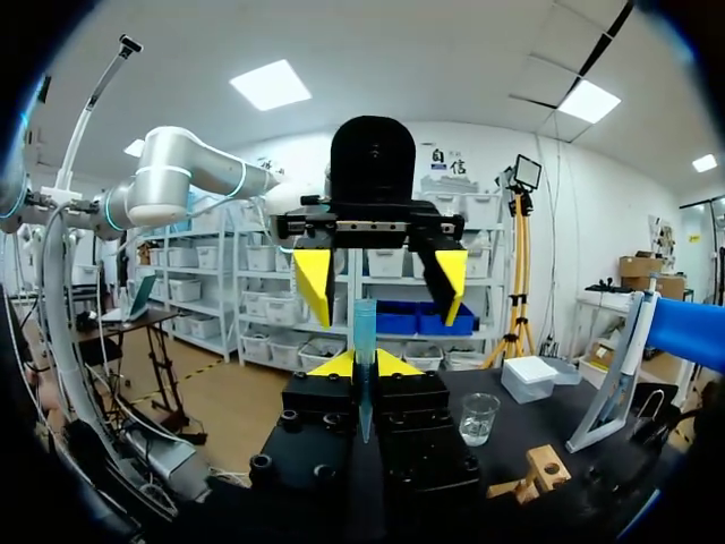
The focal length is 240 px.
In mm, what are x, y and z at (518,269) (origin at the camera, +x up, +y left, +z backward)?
(-32, -1067, -1451)

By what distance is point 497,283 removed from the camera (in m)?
1.587

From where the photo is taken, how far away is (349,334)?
1.826 meters

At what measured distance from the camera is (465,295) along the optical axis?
214.2cm

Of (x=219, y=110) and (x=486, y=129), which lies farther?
(x=486, y=129)

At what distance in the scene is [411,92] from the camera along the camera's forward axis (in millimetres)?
1776

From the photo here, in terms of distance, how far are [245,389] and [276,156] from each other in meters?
2.528

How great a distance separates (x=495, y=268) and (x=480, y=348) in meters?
0.786

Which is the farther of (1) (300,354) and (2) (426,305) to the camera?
(2) (426,305)

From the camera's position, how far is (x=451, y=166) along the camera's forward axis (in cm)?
218.7

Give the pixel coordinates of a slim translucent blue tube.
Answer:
[363, 332]

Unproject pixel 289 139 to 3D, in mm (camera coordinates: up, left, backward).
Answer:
(1523, 952, -2531)

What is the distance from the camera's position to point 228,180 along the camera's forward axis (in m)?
0.455

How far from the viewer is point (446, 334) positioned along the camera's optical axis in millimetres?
1629

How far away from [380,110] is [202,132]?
2.203 meters

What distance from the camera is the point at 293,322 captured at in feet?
5.967

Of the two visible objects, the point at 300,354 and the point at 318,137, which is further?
the point at 318,137

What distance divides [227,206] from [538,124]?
347.1 centimetres
